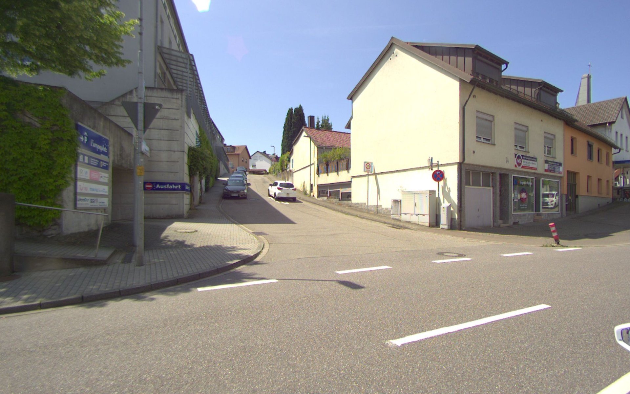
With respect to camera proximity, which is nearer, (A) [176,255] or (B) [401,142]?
(A) [176,255]

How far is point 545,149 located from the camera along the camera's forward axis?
885 inches

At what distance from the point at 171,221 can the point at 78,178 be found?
4731mm

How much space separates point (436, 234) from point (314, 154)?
16105 mm

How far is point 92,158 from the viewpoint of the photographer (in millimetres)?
10050

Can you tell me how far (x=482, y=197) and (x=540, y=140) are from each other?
7.51 m

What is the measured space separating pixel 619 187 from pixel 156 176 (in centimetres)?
4491

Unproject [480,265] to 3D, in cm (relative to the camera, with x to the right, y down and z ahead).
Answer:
(394, 154, 780)

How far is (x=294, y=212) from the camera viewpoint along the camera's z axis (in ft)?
62.1

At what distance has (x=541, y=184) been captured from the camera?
2358cm

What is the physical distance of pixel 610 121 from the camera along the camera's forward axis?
33684 mm

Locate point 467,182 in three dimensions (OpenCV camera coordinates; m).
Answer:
(7.82, -0.85, 16.81)

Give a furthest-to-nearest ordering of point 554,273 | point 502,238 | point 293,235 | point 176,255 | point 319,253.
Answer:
point 502,238 → point 293,235 → point 319,253 → point 176,255 → point 554,273

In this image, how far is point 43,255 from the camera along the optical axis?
656 centimetres

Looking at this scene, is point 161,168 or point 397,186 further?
point 397,186

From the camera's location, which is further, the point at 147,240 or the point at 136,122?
the point at 147,240

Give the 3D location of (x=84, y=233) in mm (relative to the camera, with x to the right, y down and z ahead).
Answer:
(-6997, 997, 9684)

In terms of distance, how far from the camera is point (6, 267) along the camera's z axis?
6.10 metres

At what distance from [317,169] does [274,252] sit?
1837 cm

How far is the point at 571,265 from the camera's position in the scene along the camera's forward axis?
7895 millimetres

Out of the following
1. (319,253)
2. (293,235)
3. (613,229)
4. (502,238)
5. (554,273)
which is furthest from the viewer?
(613,229)

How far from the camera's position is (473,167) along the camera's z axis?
54.6ft

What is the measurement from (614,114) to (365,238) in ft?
128
